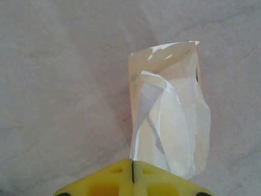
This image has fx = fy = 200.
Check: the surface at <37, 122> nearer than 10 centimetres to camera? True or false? false
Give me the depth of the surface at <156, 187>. Measured from the camera, the surface at <156, 187> is 7.1 centimetres away.
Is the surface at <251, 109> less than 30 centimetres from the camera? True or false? true
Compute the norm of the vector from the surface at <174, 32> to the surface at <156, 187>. Taking depth into account, the surface at <174, 32> and the surface at <156, 187> are 22.4 centimetres apart.
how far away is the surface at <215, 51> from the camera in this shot The distance between the lens and the surface at <215, 51> is 25.6 centimetres.
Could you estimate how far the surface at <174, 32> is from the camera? The range from the camera to the surface at <174, 32> is 25.8 centimetres.
